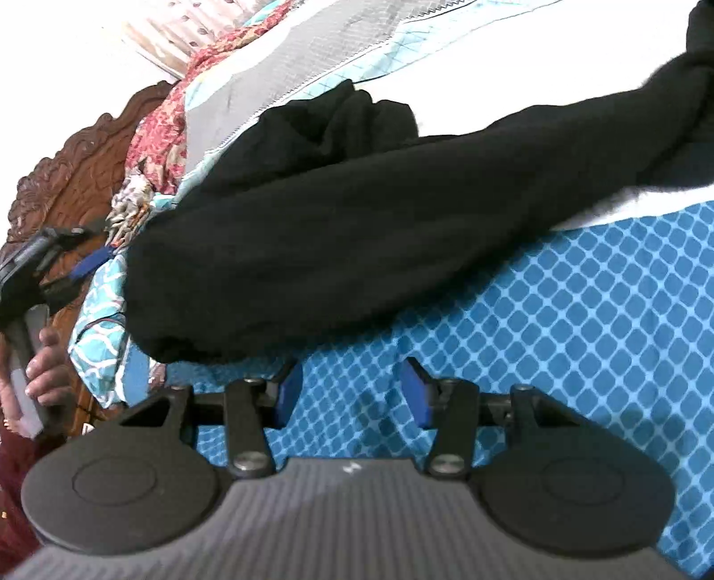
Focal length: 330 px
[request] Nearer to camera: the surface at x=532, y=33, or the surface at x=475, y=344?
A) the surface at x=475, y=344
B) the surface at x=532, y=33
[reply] A)
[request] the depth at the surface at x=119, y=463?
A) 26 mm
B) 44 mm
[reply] B)
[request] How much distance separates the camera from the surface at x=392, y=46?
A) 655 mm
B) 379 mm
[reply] B)
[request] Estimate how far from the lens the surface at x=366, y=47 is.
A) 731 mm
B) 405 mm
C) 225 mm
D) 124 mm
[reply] B)
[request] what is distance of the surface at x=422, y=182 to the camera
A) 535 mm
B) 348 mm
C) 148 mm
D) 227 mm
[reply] C)
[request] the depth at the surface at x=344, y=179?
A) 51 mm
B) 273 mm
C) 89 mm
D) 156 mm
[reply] D)
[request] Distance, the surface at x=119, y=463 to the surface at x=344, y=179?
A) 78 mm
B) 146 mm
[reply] B)
